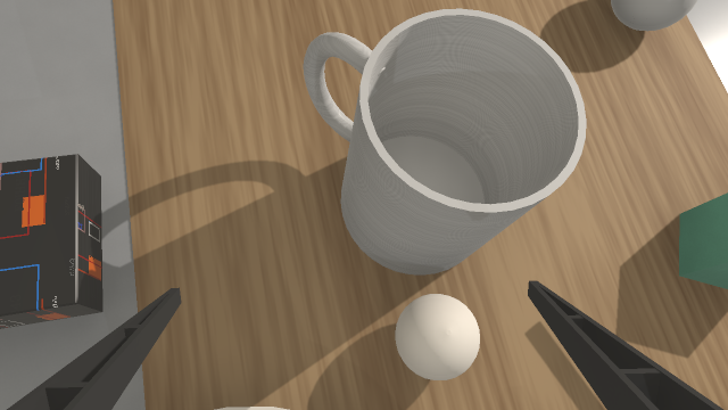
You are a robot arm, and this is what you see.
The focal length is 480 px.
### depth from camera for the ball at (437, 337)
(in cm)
Roughly 21.0 centimetres from the viewpoint.

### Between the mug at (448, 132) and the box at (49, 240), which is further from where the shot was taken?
The mug, by depth.

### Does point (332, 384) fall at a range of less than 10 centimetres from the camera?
No

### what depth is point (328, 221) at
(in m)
That's 0.264 metres.

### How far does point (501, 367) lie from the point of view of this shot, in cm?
Around 24.8 centimetres.

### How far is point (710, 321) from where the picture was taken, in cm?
Close to 26.8 centimetres.

